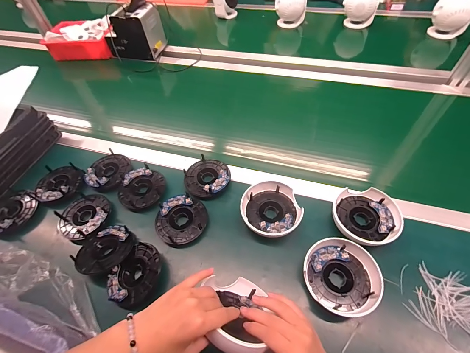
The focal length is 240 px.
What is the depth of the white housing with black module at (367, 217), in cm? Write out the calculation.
Opposite edges: (332, 215), (402, 215)
Real span ≈ 13.3 cm
Span in pixels = 402 − 332 = 70 px
Distance from the camera = focal length × real span ÷ span in pixels = 240 × 13.3 ÷ 70 = 45.6 cm
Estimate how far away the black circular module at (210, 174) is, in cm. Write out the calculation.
Opposite edges: (184, 176), (230, 176)
Real span ≈ 10.5 cm
Span in pixels = 230 − 184 = 46 px
Distance from the camera = focal length × real span ÷ span in pixels = 240 × 10.5 ÷ 46 = 54.8 cm
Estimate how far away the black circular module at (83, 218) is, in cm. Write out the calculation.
Opposite edges: (58, 232), (112, 204)
Real span ≈ 12.5 cm
Span in pixels = √((112 − 58)² + (232 − 204)²) = 61 px
Distance from the camera = focal length × real span ÷ span in pixels = 240 × 12.5 ÷ 61 = 49.2 cm
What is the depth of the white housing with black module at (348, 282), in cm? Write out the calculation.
Opposite edges: (303, 276), (382, 276)
Real span ≈ 13.1 cm
Span in pixels = 382 − 303 = 79 px
Distance from the camera = focal length × real span ÷ span in pixels = 240 × 13.1 ÷ 79 = 39.8 cm
